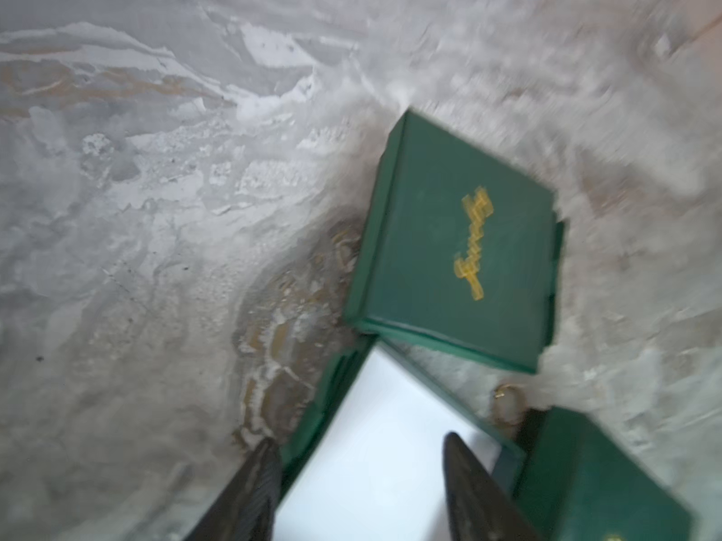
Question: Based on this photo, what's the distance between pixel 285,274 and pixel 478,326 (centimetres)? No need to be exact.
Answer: Somewhere around 8 cm.

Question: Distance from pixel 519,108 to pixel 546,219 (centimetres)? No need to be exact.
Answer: I'd say 10 cm.

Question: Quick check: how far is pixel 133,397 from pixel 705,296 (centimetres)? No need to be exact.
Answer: Best guess: 39 cm.

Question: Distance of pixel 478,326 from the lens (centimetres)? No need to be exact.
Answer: Around 12 cm.

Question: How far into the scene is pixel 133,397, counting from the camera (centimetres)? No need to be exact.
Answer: Depth: 11 cm.

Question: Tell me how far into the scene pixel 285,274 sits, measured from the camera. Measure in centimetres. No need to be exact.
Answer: 13 cm or so.

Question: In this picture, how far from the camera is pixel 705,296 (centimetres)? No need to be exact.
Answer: Looks like 25 cm.

